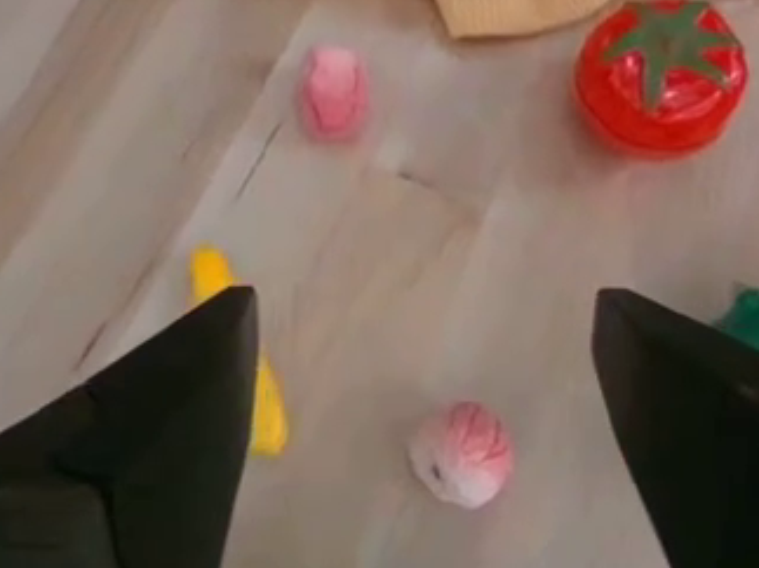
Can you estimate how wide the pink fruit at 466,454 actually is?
29 mm
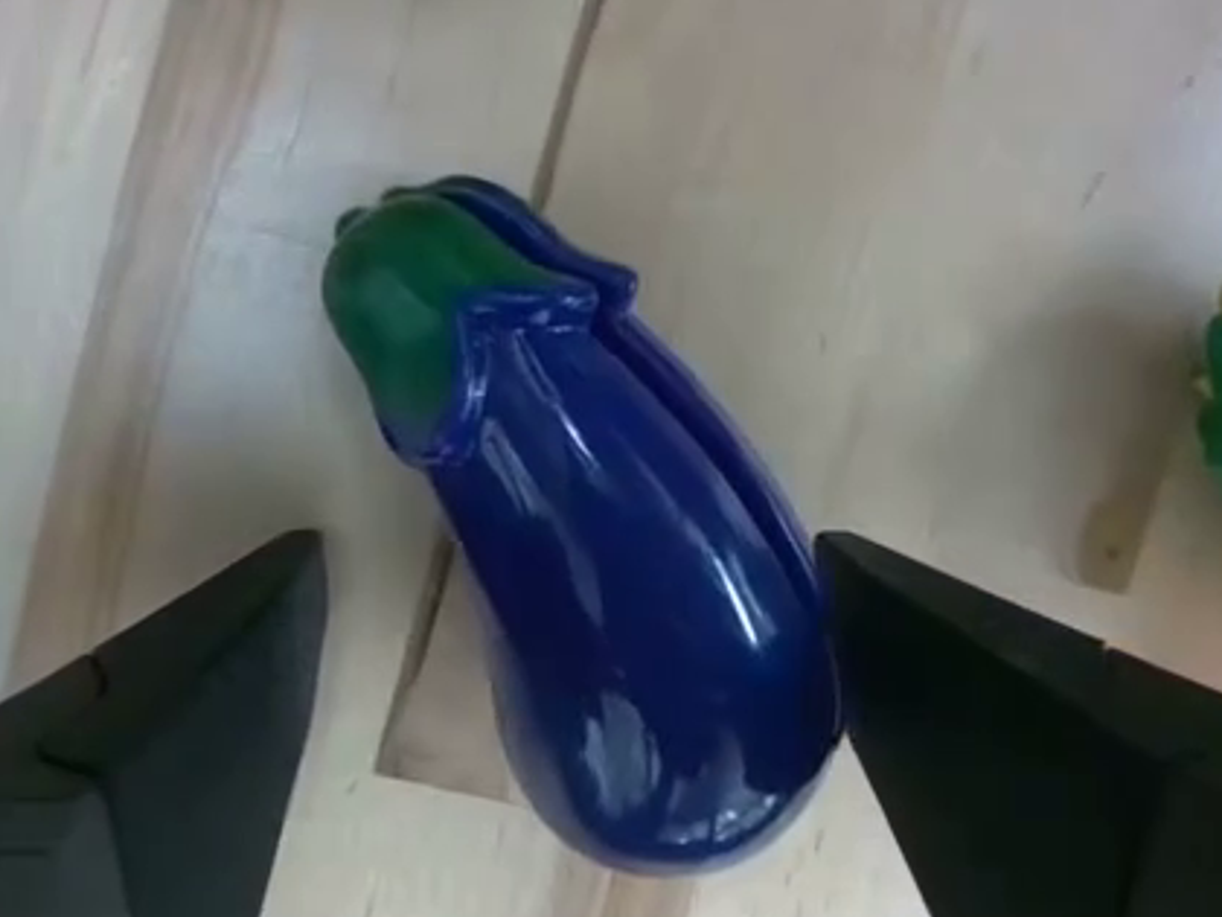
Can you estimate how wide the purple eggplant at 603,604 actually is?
30 mm
